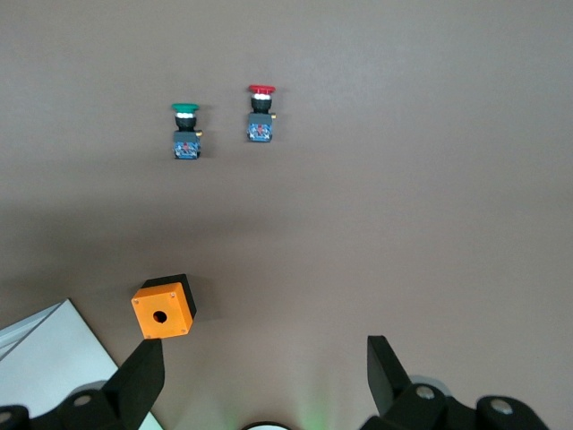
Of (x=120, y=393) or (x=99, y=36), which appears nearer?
(x=120, y=393)

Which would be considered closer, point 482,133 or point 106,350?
point 482,133

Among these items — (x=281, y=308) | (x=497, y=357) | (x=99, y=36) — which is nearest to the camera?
(x=99, y=36)

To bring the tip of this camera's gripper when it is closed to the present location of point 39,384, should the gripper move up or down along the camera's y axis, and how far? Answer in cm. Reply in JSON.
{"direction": "down", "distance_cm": 17.3}

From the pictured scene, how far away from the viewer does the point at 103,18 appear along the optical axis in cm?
47.2

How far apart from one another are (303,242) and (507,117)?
1.203 ft

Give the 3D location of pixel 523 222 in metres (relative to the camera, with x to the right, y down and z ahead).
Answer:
(0.392, 0.010, 0.573)

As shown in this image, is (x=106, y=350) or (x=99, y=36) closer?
(x=99, y=36)

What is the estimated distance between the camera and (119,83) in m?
0.50

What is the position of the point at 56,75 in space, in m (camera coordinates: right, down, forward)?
(-0.333, -0.202, 0.493)

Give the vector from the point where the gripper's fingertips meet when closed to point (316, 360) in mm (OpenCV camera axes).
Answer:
(63, 210, 482)

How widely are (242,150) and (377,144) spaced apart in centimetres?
20.7

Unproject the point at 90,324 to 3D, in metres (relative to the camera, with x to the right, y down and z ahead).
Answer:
(-0.352, 0.193, 0.612)

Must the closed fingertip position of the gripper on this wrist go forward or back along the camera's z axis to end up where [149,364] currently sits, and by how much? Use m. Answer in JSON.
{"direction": "back", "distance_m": 0.029}

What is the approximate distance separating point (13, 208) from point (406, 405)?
65.5cm

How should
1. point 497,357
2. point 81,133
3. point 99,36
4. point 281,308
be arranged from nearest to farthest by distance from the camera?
point 99,36
point 81,133
point 281,308
point 497,357

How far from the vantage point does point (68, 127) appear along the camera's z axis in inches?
20.23

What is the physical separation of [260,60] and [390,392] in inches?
18.79

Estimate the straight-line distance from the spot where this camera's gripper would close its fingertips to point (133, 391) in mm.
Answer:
61

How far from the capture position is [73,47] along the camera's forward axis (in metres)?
0.48

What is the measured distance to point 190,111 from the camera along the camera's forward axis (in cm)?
49.0

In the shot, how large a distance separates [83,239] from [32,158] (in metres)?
0.14

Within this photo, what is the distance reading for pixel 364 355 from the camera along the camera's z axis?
64.4cm

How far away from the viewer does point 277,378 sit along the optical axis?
656 mm

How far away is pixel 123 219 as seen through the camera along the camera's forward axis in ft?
1.83

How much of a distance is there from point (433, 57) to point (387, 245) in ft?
0.96

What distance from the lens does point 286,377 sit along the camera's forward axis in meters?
0.66
